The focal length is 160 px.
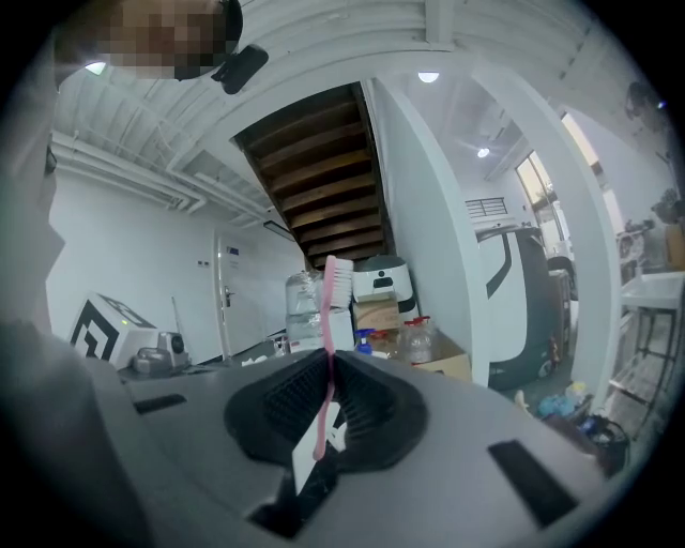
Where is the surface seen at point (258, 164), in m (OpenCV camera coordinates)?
(-0.870, -1.171, 1.440)

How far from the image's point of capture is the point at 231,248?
2499 millimetres

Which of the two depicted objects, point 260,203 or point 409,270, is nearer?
point 409,270

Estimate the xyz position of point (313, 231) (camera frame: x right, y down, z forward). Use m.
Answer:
(-0.372, -0.585, 2.233)

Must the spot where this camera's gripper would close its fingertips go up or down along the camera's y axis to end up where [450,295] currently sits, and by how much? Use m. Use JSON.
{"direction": "down", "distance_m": 0.067}

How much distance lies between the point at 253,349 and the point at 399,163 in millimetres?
3259

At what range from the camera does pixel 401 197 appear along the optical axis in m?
1.317

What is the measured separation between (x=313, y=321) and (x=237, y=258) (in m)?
2.052

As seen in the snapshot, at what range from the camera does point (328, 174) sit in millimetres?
1595

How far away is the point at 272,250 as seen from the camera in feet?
11.545

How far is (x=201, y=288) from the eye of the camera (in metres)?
1.878

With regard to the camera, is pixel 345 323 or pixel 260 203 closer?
pixel 345 323

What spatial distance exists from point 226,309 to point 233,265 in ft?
2.510

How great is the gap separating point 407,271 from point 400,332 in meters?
0.557

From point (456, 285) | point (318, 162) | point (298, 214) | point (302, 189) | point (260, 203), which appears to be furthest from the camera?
point (260, 203)

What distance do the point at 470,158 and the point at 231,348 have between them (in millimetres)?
5022

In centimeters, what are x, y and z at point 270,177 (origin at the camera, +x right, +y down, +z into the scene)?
(-78.4, -109.0, 159.8)

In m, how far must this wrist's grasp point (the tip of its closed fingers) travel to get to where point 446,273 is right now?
0.853

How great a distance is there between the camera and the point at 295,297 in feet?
5.181

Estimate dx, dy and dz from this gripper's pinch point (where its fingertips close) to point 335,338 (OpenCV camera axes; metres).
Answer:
(-0.019, 0.405, 0.967)

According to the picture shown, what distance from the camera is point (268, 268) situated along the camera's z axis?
3360 mm

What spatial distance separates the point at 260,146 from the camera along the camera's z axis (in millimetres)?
1283

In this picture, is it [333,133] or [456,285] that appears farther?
[333,133]

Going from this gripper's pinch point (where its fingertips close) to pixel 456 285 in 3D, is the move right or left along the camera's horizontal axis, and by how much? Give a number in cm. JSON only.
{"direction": "right", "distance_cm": 55.5}

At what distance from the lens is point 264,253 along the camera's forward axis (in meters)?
3.326

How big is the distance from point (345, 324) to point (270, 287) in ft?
8.936

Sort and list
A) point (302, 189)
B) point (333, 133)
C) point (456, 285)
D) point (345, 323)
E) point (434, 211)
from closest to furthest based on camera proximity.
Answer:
point (456, 285) → point (434, 211) → point (345, 323) → point (333, 133) → point (302, 189)
